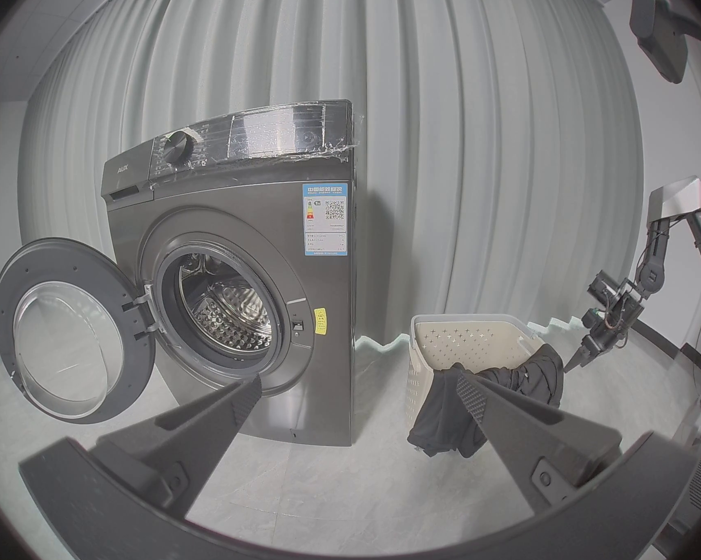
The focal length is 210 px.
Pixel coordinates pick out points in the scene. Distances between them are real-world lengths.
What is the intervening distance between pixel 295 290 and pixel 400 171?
643mm

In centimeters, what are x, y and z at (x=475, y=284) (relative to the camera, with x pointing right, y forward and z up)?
(58.7, 90.6, -2.6)

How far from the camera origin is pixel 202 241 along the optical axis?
1.114ft

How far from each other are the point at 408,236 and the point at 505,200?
510 mm

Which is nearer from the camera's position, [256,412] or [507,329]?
[256,412]

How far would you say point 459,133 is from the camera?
0.669 m

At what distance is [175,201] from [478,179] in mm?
1026

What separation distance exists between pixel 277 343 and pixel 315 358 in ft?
0.265

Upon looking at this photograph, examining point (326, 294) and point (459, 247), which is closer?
point (326, 294)

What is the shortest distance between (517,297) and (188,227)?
4.583 ft

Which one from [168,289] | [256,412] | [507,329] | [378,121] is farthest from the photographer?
[378,121]

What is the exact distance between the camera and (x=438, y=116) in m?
0.682

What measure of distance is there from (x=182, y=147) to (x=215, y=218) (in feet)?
0.448

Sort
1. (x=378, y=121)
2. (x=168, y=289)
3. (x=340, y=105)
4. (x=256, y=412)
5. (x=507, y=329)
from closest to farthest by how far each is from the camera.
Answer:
(x=340, y=105), (x=168, y=289), (x=256, y=412), (x=507, y=329), (x=378, y=121)

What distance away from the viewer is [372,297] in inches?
38.32

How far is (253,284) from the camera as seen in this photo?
36.0 centimetres

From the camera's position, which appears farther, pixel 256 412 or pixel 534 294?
pixel 534 294

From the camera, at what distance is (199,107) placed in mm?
641

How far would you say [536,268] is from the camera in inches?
34.86

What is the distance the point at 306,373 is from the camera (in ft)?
1.403

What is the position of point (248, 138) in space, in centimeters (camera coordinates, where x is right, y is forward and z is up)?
(-15.6, 26.3, 21.2)

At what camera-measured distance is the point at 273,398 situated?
0.469m

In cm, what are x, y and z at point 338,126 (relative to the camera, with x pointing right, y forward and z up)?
(-1.7, 25.5, 21.6)
